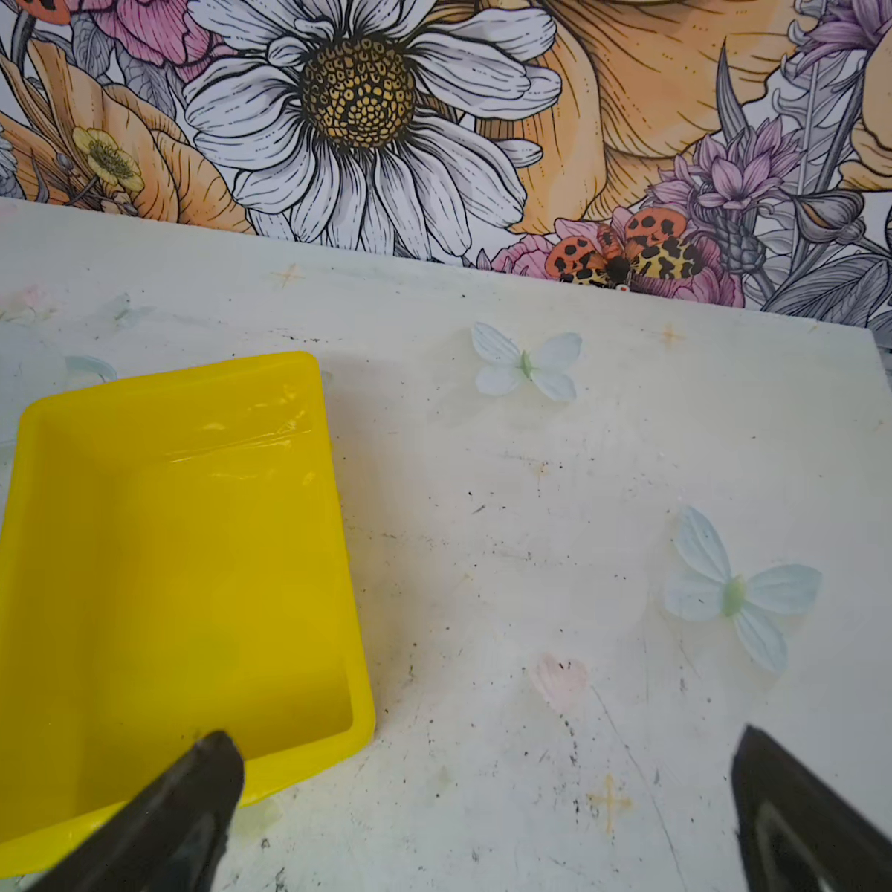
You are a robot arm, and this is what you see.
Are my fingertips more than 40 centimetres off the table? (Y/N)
N
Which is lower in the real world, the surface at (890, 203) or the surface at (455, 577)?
the surface at (455, 577)
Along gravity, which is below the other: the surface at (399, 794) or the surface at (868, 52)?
the surface at (399, 794)
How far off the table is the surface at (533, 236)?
approximately 2.5 centimetres
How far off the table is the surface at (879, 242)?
approximately 6.8 centimetres
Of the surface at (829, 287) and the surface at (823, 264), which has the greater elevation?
the surface at (823, 264)
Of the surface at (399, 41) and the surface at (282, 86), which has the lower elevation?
the surface at (282, 86)
